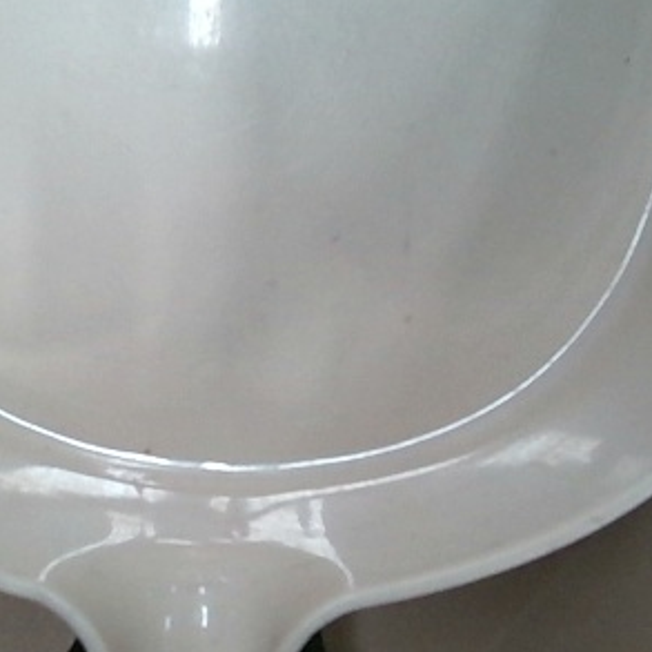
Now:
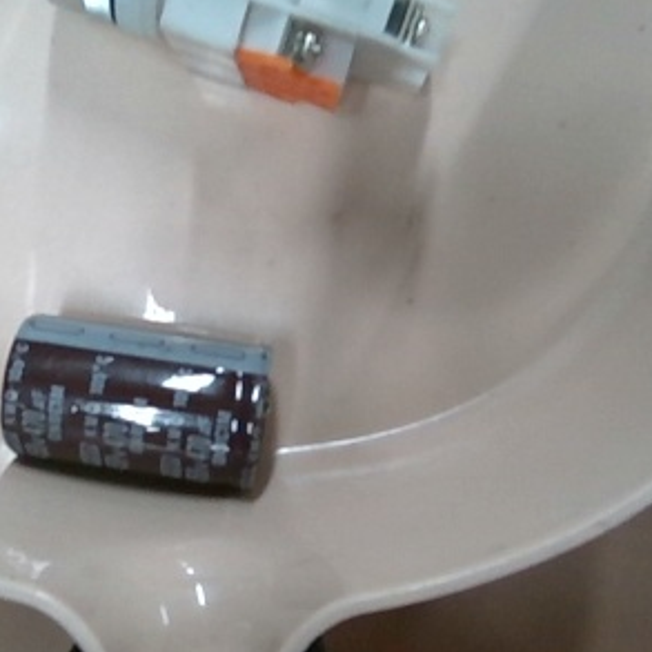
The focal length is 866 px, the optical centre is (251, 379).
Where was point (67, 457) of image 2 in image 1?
moved
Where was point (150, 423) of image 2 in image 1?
moved
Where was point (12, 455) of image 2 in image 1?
moved
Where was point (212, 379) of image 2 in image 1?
moved
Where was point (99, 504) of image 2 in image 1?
moved
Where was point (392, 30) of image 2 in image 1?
moved
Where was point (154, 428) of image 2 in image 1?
moved
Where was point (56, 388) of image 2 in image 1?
moved
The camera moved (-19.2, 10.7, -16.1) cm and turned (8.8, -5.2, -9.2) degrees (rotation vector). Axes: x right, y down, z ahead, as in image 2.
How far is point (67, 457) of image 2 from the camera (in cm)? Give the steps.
Same point in image 1: it moved, so can't triangulate
Estimated depth ≈ 18.7 cm
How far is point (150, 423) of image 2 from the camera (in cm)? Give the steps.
Same point in image 1: it moved, so can't triangulate
Estimated depth ≈ 18.5 cm
